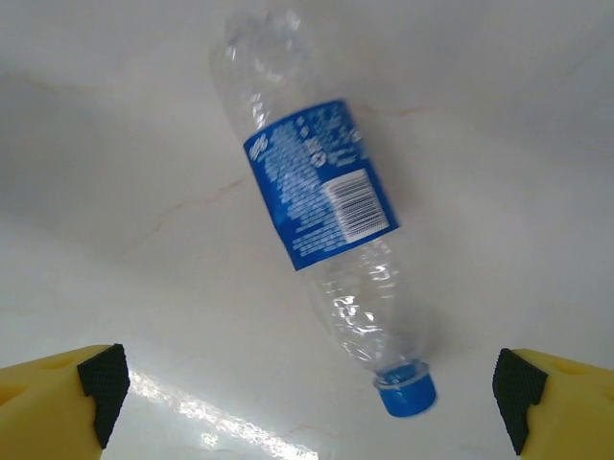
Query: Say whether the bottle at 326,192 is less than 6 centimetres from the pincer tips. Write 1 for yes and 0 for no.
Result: 0
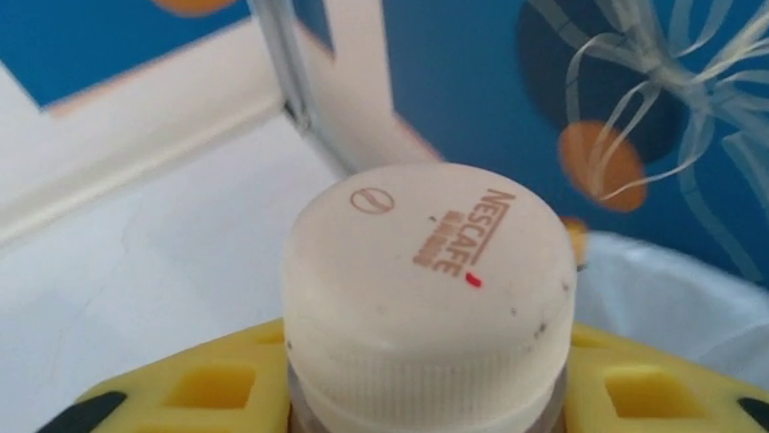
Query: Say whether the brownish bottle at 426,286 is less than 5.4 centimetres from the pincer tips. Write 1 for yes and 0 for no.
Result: 1
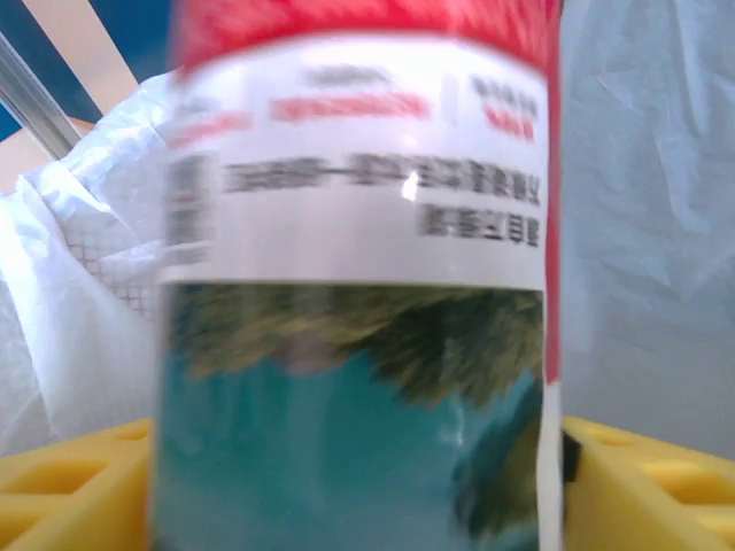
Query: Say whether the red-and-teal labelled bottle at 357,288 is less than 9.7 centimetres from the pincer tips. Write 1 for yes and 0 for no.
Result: 1
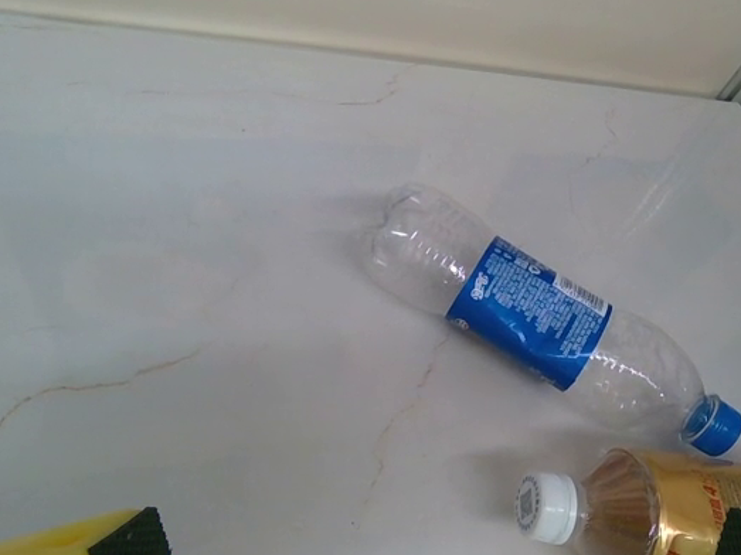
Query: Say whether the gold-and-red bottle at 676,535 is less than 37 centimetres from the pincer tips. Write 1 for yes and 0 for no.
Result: 1
